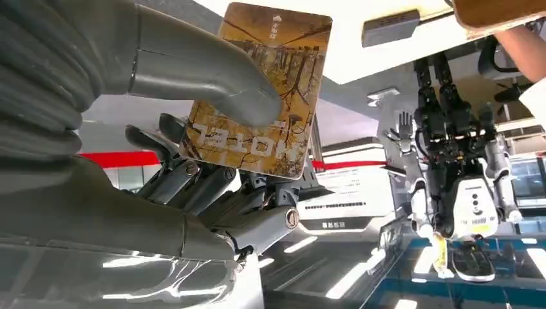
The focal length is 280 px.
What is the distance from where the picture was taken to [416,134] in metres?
1.932

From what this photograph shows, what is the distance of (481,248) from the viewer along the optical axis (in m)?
1.841

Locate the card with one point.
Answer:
[297, 82]

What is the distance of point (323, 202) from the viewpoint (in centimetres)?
820.4
